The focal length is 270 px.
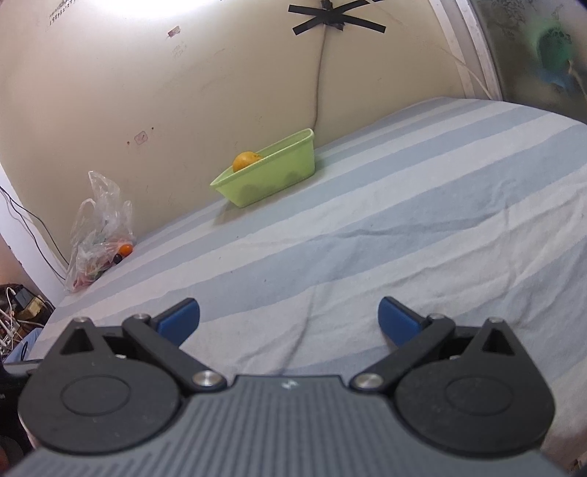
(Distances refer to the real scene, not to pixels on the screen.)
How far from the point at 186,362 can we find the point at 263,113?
0.56 meters

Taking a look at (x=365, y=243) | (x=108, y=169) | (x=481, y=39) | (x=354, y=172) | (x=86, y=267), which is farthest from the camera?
(x=108, y=169)

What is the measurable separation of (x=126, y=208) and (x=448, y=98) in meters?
0.81

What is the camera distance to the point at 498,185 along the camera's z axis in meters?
0.17

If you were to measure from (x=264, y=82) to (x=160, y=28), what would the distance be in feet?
0.94

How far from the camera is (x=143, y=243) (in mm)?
587

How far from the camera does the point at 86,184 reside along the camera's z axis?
1.949ft

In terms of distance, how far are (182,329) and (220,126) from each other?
0.53 metres

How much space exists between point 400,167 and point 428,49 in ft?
1.43

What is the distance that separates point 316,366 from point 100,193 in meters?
0.69

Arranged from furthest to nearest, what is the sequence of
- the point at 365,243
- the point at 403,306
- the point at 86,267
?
the point at 86,267
the point at 365,243
the point at 403,306

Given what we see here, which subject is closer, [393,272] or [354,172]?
[393,272]

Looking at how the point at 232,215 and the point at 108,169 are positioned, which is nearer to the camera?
the point at 232,215

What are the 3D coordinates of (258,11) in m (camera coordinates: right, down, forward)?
(-0.063, -0.468, 0.424)

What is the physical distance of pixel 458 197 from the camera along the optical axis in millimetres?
190

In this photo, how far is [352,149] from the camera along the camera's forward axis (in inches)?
16.49

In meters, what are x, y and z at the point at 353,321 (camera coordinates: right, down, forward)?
(0.039, 0.051, 0.153)

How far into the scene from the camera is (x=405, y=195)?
9.03 inches

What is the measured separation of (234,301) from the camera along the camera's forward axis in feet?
0.73

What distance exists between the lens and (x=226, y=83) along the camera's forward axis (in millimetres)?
505

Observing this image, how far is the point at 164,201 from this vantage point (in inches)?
24.89

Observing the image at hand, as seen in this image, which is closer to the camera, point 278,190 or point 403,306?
point 403,306

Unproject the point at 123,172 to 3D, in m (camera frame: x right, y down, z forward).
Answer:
(-0.418, -0.161, 0.589)
